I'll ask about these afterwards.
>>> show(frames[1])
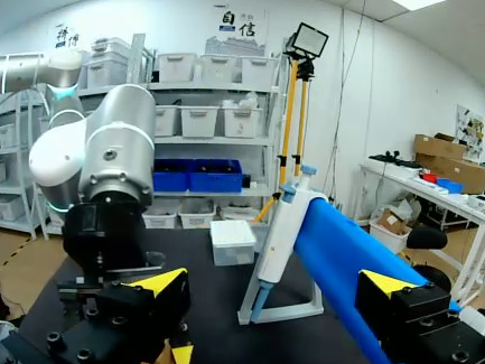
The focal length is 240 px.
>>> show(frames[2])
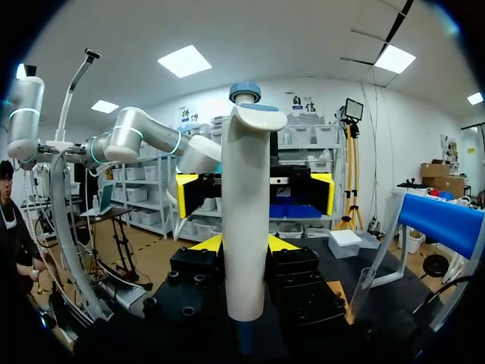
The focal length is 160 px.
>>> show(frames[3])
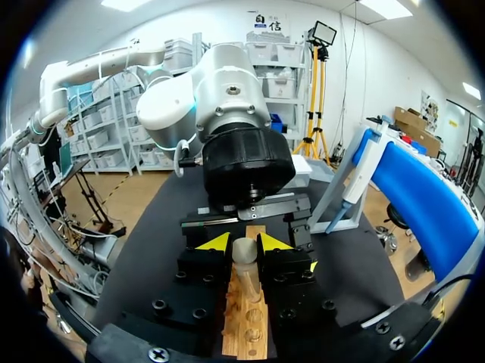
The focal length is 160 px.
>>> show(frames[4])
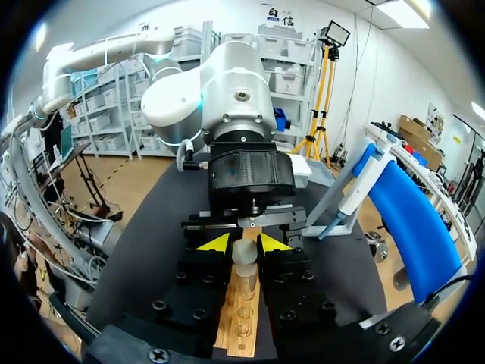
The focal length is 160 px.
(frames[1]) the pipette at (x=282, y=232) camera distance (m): 0.25
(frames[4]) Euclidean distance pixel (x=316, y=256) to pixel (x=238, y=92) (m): 0.37
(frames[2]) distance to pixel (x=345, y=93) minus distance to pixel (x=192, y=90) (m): -0.56
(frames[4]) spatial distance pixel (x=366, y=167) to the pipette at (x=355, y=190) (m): 0.04
